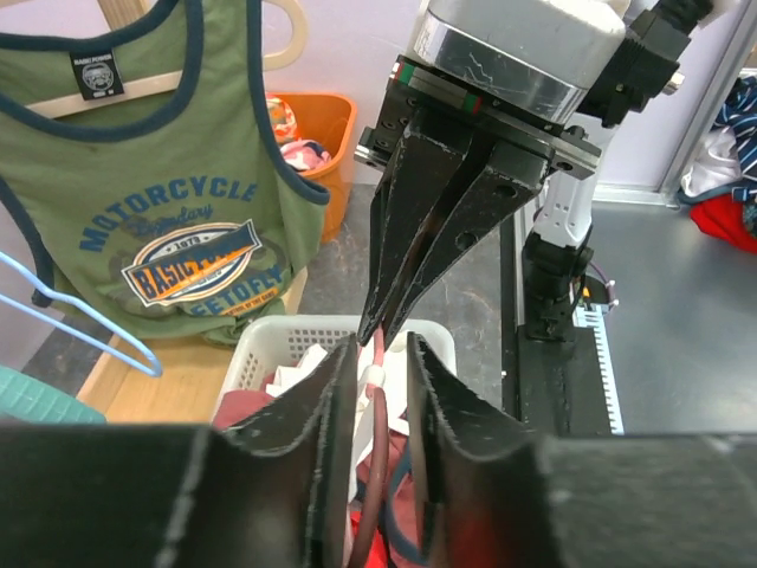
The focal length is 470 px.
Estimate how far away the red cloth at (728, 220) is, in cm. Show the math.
Real size ≈ 6.2 cm
Edges: (720, 238), (736, 204)
Size in the image = √((736 − 720)² + (238 − 204)²) = 38 px
Distance = focal length × real size / size in the image = 470 × 6.2 / 38 = 76.7 cm
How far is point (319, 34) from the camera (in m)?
0.809
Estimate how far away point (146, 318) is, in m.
0.619
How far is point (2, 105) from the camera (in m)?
0.428
